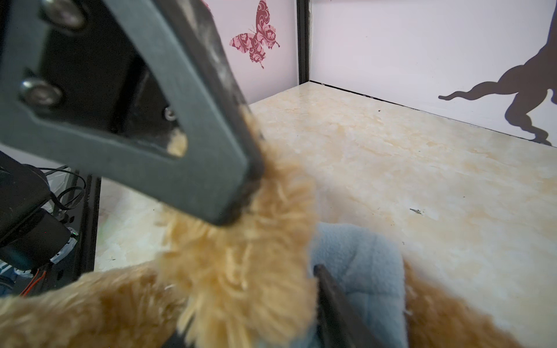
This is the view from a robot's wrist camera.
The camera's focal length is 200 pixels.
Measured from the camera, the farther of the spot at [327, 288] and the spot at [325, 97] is the spot at [325, 97].
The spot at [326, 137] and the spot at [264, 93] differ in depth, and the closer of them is the spot at [326, 137].
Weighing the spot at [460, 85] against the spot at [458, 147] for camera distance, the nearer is the spot at [458, 147].
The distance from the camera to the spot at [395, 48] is 20.2 inches.
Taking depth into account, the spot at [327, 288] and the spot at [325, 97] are 24.3 inches apart.
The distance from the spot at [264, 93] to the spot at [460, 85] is 21.7 inches.
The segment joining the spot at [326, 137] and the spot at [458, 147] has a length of 9.5 inches.
